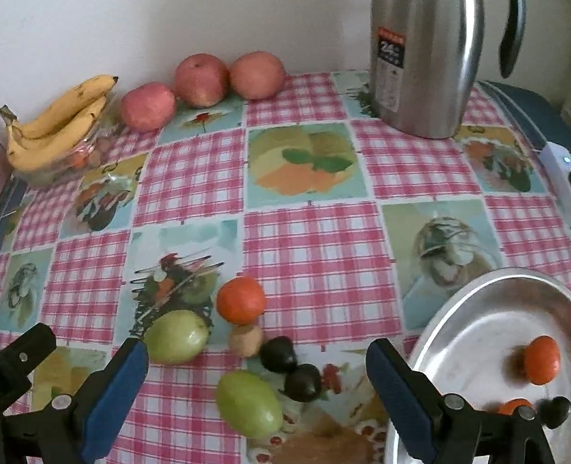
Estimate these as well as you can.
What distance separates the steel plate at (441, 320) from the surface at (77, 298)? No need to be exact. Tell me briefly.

About 330 mm, straight-line.

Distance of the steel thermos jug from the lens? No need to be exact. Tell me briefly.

Around 211 mm.

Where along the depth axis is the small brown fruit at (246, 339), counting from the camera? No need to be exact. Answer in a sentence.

I'd estimate 189 mm.

